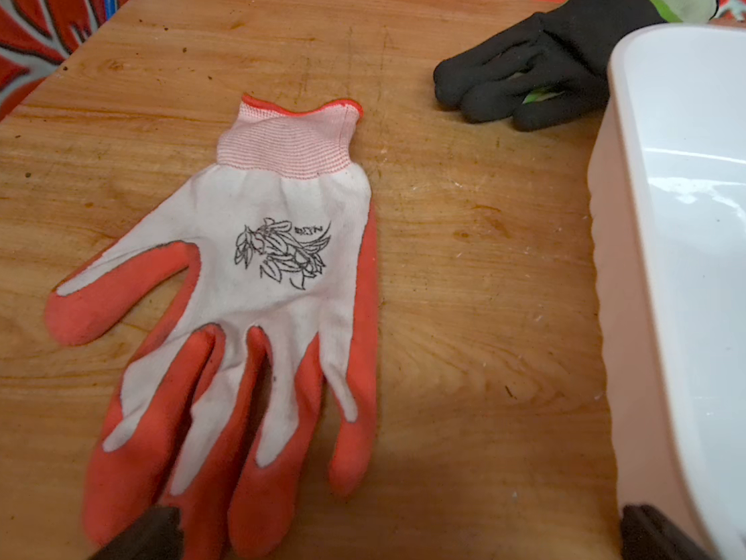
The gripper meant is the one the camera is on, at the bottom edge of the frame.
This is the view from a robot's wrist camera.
Input: Horizontal and vertical move so the jaws point at the orange-and-white glove at pixel (265, 229) in cm?
Output: left: 5.6 / up: 1.5
Input: How far must the end effector move forward until its tips are level with the black glove at pixel (551, 53) in cm? Digits only.
Output: 24.7
Input: Where does the black glove at pixel (551, 53) sit, left or right, with respect to the gripper?
Output: right
Input: How far vertically does the black glove at pixel (551, 53) sit from the gripper's forward line, in the gripper's own frame in cm?
Output: up: 7.4
